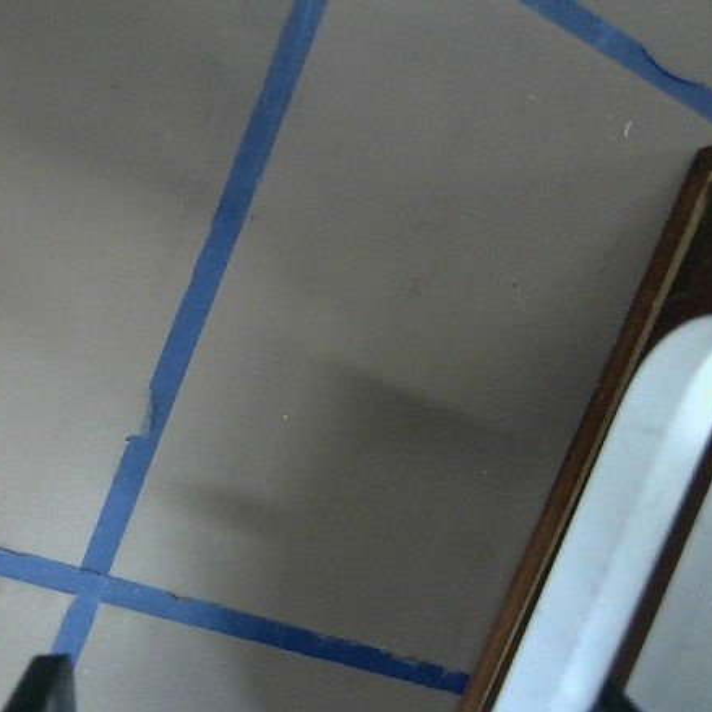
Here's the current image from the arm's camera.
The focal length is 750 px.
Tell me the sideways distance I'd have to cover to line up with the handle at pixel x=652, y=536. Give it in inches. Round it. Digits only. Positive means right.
3
